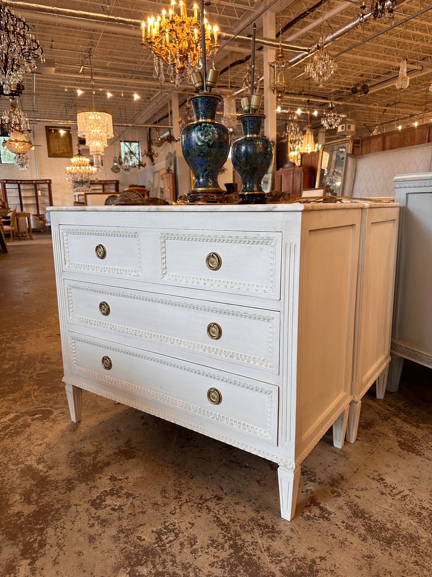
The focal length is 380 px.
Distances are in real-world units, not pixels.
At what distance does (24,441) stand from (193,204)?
1.42 meters

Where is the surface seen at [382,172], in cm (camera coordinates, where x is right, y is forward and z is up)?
(114, 263, 79)

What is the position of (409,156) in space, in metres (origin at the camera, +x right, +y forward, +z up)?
(1.24, 2.46, 0.85)

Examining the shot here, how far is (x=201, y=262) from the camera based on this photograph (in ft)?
4.35

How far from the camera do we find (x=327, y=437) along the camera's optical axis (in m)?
1.82

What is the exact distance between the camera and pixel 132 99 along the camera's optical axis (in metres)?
14.9

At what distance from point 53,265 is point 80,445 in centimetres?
688

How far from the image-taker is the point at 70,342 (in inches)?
74.7

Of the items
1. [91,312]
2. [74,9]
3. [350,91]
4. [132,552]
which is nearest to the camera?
[132,552]

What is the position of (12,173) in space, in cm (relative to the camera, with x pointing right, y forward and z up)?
(-970, 1831, 546)

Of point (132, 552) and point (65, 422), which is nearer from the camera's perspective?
point (132, 552)

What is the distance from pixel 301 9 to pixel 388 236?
27.1 feet

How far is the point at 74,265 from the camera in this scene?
1.78 meters

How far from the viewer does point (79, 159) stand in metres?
15.1

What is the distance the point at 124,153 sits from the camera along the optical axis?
20.2 m

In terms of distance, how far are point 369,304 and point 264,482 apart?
34.5 inches

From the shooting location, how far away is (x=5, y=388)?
245cm

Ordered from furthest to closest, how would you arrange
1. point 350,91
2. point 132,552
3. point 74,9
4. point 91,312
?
point 350,91
point 74,9
point 91,312
point 132,552

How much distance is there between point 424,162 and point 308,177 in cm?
784

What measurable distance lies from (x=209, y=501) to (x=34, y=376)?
171cm

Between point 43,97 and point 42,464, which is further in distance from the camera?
point 43,97

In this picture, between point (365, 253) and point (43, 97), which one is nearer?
point (365, 253)

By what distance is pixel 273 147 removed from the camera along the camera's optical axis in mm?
1674
